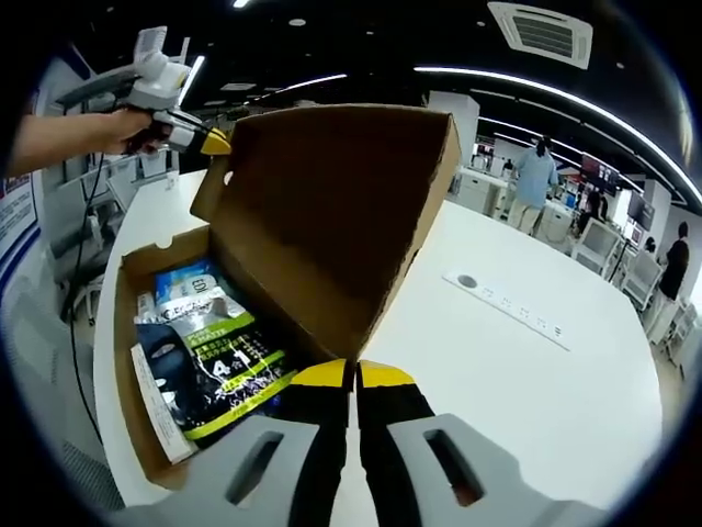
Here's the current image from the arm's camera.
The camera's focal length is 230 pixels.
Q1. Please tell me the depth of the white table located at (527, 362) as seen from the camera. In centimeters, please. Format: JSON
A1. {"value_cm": 23.0}

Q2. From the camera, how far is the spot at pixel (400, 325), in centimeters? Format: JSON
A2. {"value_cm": 29.3}

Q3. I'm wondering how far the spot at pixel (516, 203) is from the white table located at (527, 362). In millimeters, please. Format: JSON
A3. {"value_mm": 2513}

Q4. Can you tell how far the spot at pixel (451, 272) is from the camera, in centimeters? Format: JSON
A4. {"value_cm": 41.8}

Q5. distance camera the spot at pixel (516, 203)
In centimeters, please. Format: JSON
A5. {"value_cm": 203.9}

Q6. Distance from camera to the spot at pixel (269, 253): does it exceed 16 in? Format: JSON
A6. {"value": false}

